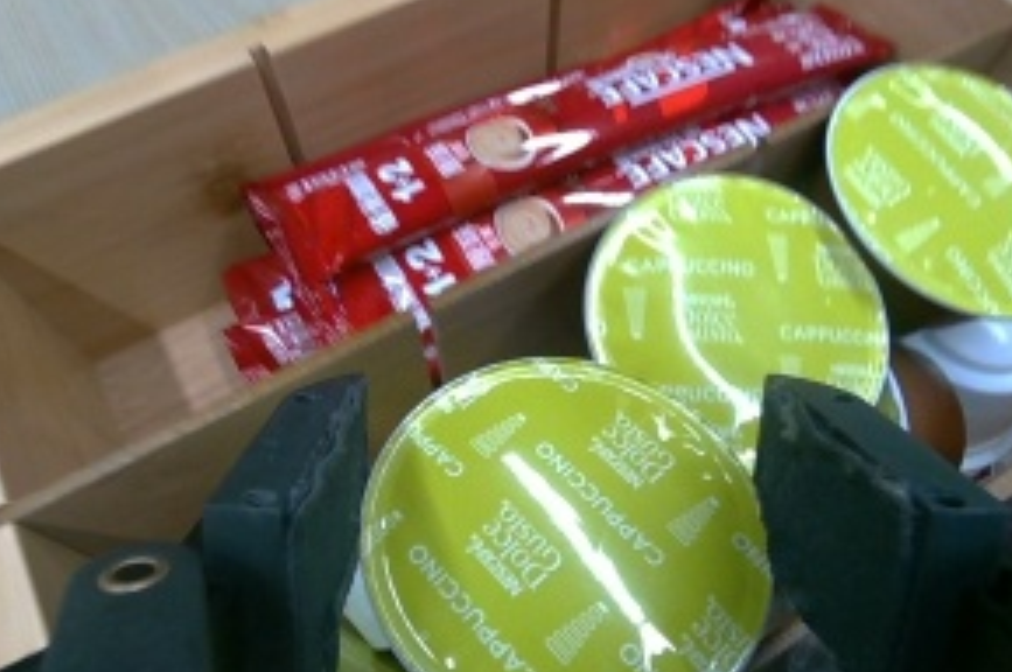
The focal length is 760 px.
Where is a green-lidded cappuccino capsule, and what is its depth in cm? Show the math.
Position in the image: (565, 568)
Edge pixels: (362, 556), (765, 556)
Span in pixels = 765 - 362 = 403 px
Actual span: about 4.4 cm
Distance from the camera = focal length * actual span / span in pixels = 760 * 4.4 / 403 = 8.3 cm
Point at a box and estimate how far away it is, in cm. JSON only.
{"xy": [50, 232], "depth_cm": 15.7}
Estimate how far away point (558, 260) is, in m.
0.132
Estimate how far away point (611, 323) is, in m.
0.124
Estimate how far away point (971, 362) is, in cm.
15.3
